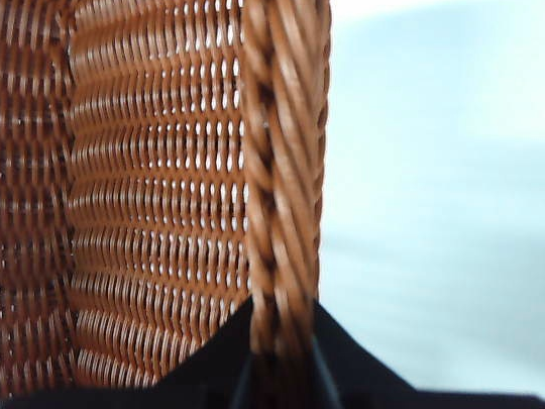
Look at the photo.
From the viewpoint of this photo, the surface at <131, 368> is 0.22 meters away.
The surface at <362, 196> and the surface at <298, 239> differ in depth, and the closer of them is the surface at <298, 239>.
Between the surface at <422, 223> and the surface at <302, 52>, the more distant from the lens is the surface at <422, 223>.
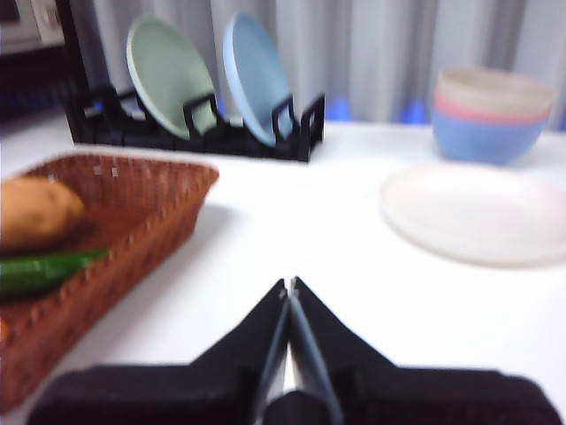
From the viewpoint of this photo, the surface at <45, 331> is 0.21 meters away.
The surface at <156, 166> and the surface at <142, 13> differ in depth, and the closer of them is the surface at <156, 166>.
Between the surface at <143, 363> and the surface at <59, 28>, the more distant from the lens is the surface at <59, 28>.
